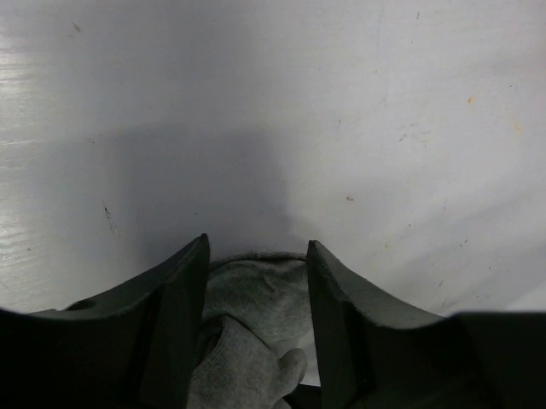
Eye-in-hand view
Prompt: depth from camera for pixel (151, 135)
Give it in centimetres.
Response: 13.0 centimetres.

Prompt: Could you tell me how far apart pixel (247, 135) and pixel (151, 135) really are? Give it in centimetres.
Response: 4.1 centimetres.

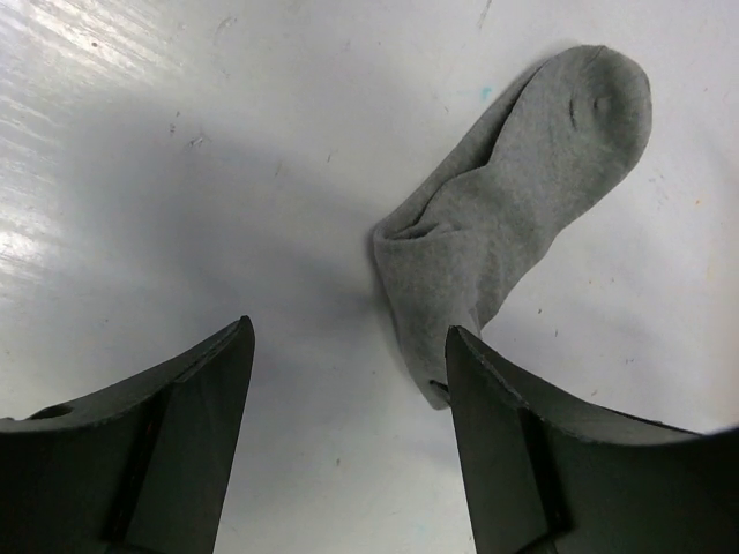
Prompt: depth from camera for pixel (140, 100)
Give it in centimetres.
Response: 14.4 centimetres.

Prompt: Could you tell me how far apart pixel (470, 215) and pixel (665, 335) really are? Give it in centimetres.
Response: 23.4 centimetres.

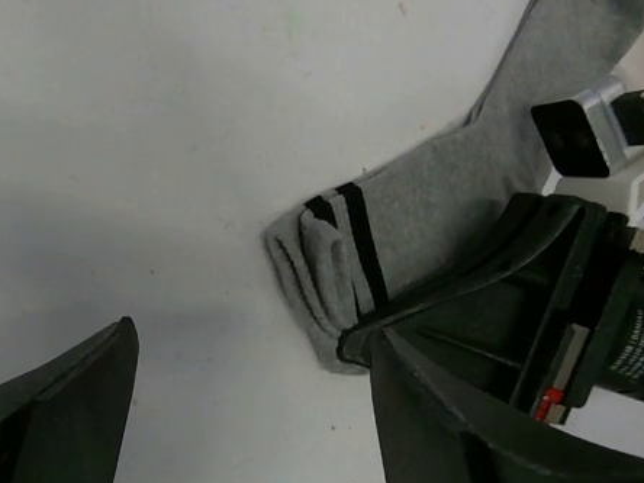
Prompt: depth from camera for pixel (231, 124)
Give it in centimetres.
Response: 21.6 centimetres.

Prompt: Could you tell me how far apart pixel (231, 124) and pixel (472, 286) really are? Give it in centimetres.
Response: 12.3 centimetres.

